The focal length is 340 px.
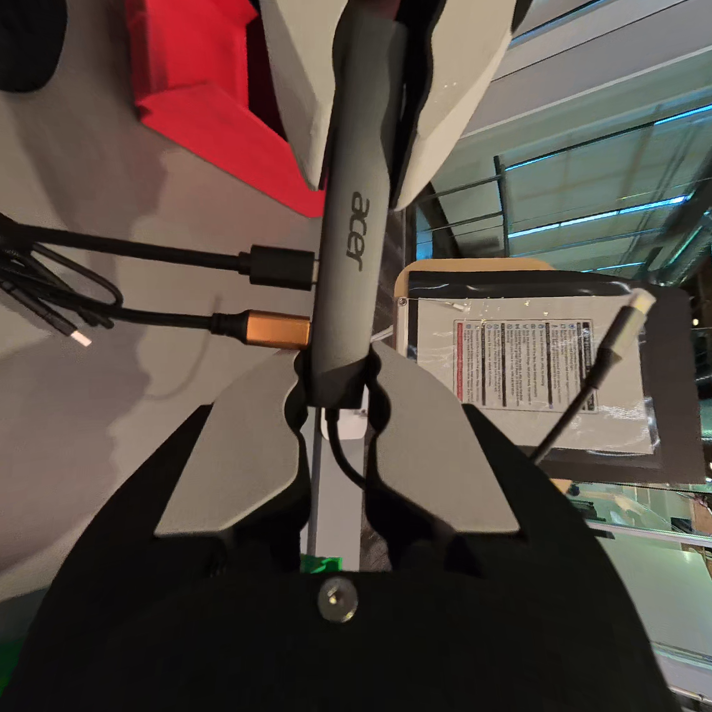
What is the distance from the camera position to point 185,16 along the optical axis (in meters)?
0.350

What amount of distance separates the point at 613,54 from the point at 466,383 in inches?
136.02

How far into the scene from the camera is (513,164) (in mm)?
3944

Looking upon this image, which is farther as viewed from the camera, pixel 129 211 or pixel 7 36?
pixel 129 211

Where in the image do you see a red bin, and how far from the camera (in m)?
[201, 107], 0.282 m

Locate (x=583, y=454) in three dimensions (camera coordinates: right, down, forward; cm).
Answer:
(28.7, 12.6, 43.5)

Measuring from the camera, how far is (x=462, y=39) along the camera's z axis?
9.9 centimetres

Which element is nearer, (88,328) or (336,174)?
(336,174)

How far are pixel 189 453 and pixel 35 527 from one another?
0.251 m

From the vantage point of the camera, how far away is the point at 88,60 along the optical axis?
0.886ft

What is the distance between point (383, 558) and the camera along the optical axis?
2427mm

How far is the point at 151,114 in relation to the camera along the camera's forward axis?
0.293 metres

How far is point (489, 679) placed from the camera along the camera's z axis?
0.138 ft

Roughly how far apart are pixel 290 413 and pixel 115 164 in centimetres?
32.0

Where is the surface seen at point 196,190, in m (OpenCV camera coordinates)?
(-0.170, -0.174, 0.354)

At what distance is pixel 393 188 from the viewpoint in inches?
4.41

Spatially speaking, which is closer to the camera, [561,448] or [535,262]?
[561,448]

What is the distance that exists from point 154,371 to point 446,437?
301 mm
